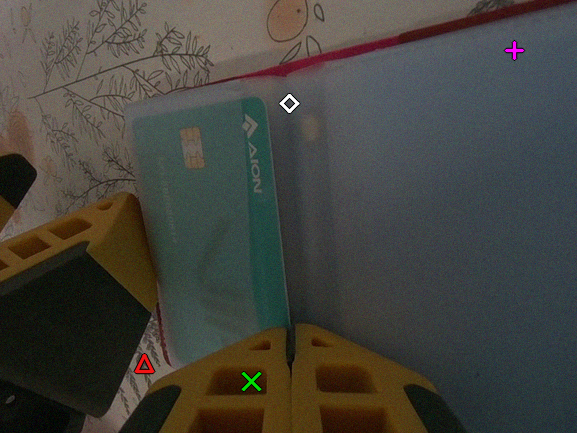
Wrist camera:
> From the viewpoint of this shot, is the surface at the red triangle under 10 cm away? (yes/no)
no
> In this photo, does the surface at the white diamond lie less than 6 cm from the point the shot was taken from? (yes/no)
no
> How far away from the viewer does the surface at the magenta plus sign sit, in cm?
6.1 cm
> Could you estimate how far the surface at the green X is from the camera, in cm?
7.3 cm
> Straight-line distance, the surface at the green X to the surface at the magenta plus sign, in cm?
7.9 cm
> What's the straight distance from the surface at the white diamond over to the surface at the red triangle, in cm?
14.4 cm
